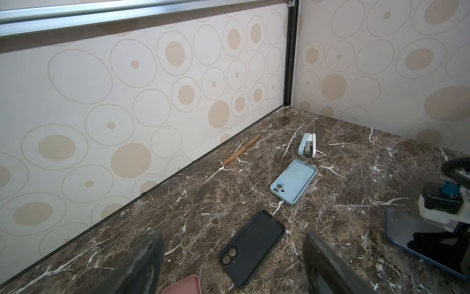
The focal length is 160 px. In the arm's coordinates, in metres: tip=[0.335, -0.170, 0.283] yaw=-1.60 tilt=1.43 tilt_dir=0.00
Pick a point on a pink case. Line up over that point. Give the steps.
Pink case: pixel (193, 285)
Spot straight below the gripper: below the picture
Error right in the picture ≈ -0.114 m
Error up in the picture ≈ 0.069 m
Picture right, in the arm's axes = (cos(yaw), sin(yaw)) = (cos(-1.60), sin(-1.60)) = (-0.029, -1.000)
Picture up, in the arm's axes = (-sin(yaw), cos(yaw)) = (1.000, -0.029)
Move = error right × picture right + error up × picture up = -0.114 × (-0.029, -1.000) + 0.069 × (1.000, -0.029) = (0.072, 0.112) m
New position = tip + move = (0.335, -0.170) + (0.072, 0.112) = (0.407, -0.058) m
Length of the move = √(0.072² + 0.112²) = 0.133 m
Already lined up (within 0.02 m)? 0.133 ≥ 0.02, so no
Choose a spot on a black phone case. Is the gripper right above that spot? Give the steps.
Black phone case: pixel (260, 235)
Spot straight below the gripper: below the picture
Error right in the picture ≈ 0.025 m
Error up in the picture ≈ 0.148 m
Picture right, in the arm's axes = (cos(yaw), sin(yaw)) = (cos(-1.60), sin(-1.60)) = (-0.029, -1.000)
Picture up, in the arm's axes = (-sin(yaw), cos(yaw)) = (1.000, -0.029)
Move = error right × picture right + error up × picture up = 0.025 × (-0.029, -1.000) + 0.148 × (1.000, -0.029) = (0.147, -0.029) m
New position = tip + move = (0.335, -0.170) + (0.147, -0.029) = (0.482, -0.199) m
Length of the move = √(0.147² + (-0.029)²) = 0.150 m
Lined up (within 0.02 m)? 0.150 ≥ 0.02, so no
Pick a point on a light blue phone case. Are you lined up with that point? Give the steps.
Light blue phone case: pixel (289, 186)
Spot straight below the gripper: below the picture
Error right in the picture ≈ 0.123 m
Error up in the picture ≈ 0.268 m
Picture right, in the arm's axes = (cos(yaw), sin(yaw)) = (cos(-1.60), sin(-1.60)) = (-0.029, -1.000)
Picture up, in the arm's axes = (-sin(yaw), cos(yaw)) = (1.000, -0.029)
Move = error right × picture right + error up × picture up = 0.123 × (-0.029, -1.000) + 0.268 × (1.000, -0.029) = (0.264, -0.131) m
New position = tip + move = (0.335, -0.170) + (0.264, -0.131) = (0.599, -0.301) m
Length of the move = √(0.264² + (-0.131)²) = 0.295 m
Lined up (within 0.02 m)? 0.295 ≥ 0.02, so no
